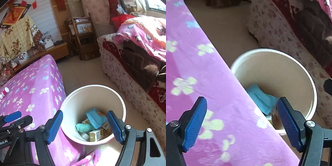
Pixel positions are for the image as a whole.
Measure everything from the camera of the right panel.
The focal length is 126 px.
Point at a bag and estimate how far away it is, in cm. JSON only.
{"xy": [259, 96], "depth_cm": 46.3}
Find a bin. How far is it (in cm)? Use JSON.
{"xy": [306, 73], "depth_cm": 37.1}
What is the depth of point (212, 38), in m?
0.97
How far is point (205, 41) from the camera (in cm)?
26.5
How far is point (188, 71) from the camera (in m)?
0.21
